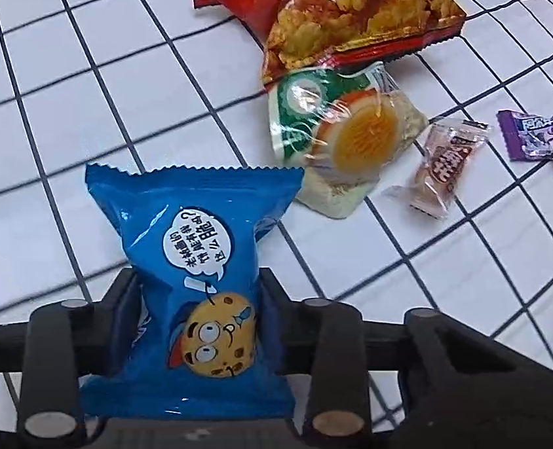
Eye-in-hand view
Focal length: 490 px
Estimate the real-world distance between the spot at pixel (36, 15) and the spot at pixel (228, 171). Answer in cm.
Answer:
Somewhere around 16.0 centimeters.
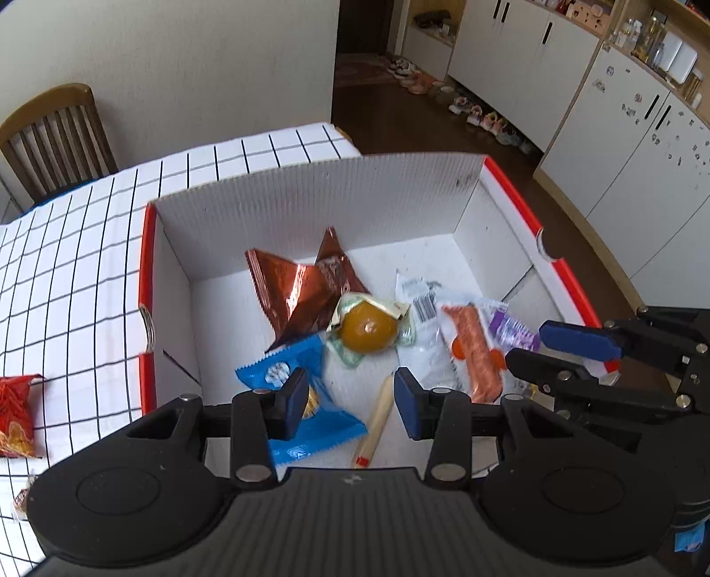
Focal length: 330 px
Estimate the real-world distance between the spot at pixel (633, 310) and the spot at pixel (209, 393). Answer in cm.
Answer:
Somewhere around 187.6 centimeters.
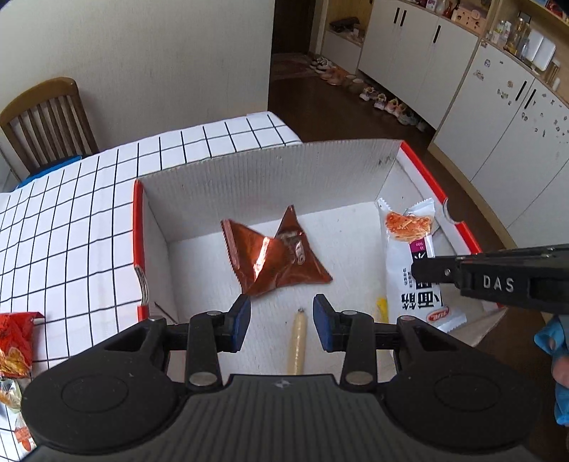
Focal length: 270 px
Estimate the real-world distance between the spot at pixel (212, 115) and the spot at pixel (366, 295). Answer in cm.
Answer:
Somewhere around 110.8 centimeters.
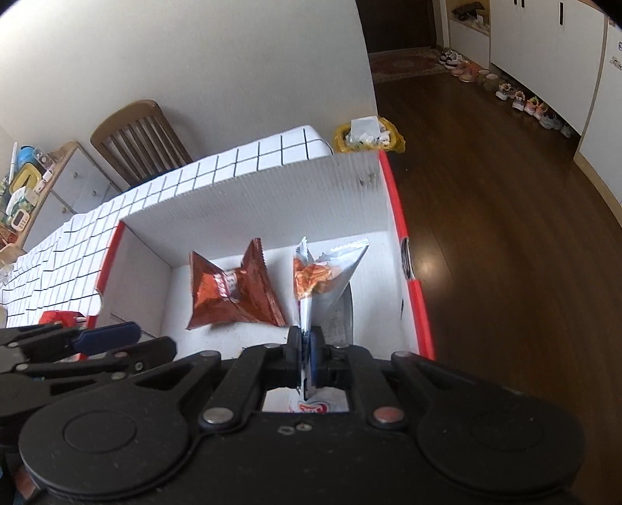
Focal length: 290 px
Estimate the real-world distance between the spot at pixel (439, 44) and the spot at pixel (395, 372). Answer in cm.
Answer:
Somewhere around 304.5 centimeters.
